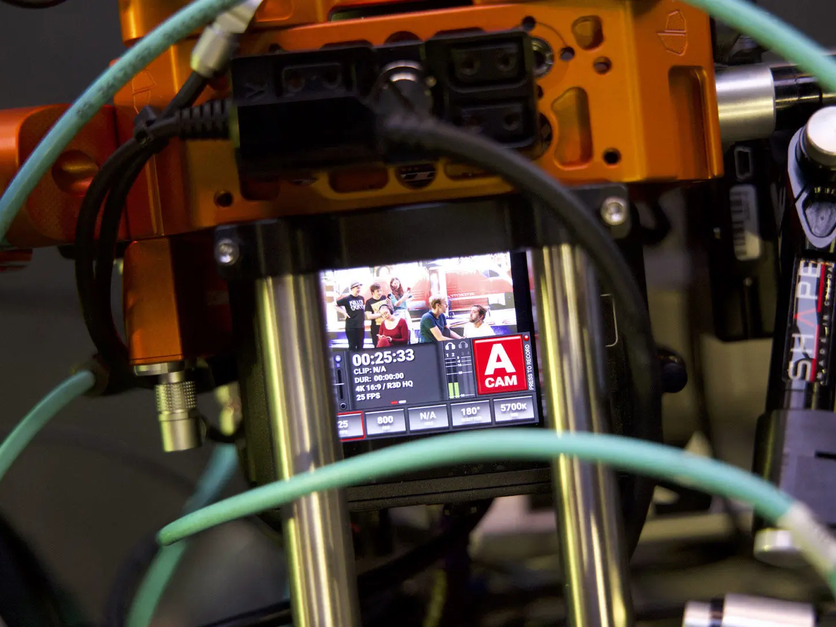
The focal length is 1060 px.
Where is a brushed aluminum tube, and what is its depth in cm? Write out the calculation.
Position in the image: (579, 415)
Edges: (562, 244), (599, 623)
Apparent size = √((599 − 562)² + (623 − 244)²) = 381 px
Physical size ≈ 10.1 cm
Depth = focal length × physical size ÷ apparent size = 1060 × 10.1 ÷ 381 = 28.1 cm
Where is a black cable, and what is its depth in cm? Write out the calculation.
Position in the image: (580, 234)
Edges: (433, 117), (650, 502)
Apparent size = √((650 − 433)² + (502 − 117)²) = 442 px
Physical size ≈ 10.6 cm
Depth = focal length × physical size ÷ apparent size = 1060 × 10.6 ÷ 442 = 25.4 cm
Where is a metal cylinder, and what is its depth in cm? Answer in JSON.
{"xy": [800, 93], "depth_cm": 32.1}
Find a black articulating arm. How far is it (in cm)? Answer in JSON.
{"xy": [812, 366], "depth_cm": 32.0}
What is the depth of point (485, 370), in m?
0.32
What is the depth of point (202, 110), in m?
0.27
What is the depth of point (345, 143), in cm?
26.0
